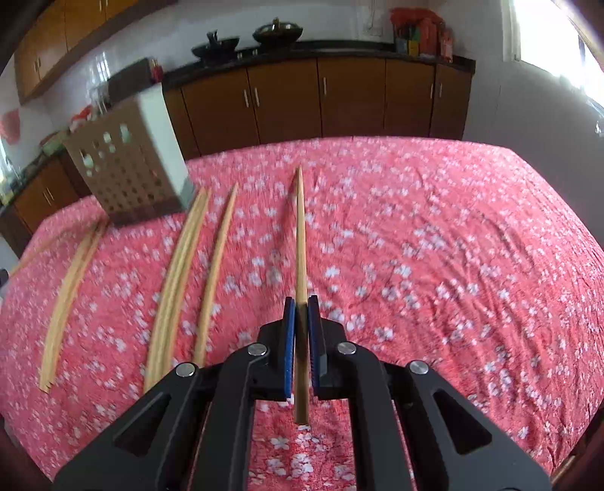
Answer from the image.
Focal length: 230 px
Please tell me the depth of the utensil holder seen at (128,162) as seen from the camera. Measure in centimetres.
18.7 centimetres or so.
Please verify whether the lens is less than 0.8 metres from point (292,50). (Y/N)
N.
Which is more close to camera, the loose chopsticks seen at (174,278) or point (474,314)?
That would be point (474,314).
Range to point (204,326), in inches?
Maybe 5.9 inches.
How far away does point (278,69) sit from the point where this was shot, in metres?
Estimated at 0.993 metres.
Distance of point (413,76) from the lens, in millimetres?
Somewhere near 1062 millimetres.
